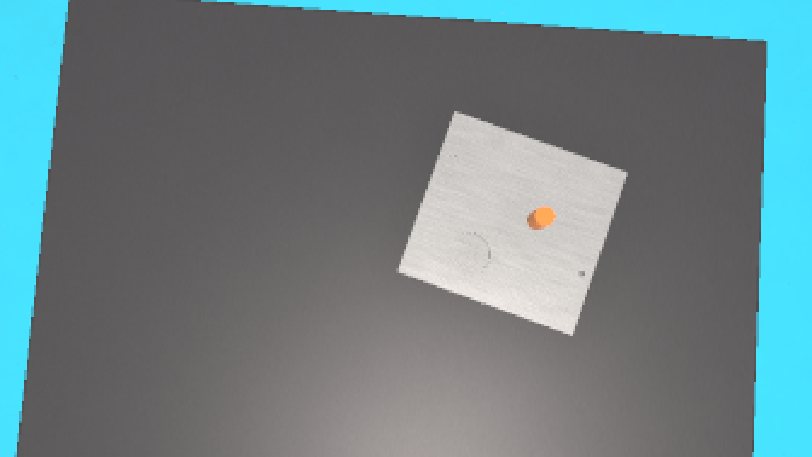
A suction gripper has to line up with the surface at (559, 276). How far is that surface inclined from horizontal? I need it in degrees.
approx. 0 degrees
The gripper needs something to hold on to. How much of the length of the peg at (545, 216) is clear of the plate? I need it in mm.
approx. 51 millimetres
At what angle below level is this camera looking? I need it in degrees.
approx. 87 degrees
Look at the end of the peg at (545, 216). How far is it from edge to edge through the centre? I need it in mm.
approx. 15 millimetres
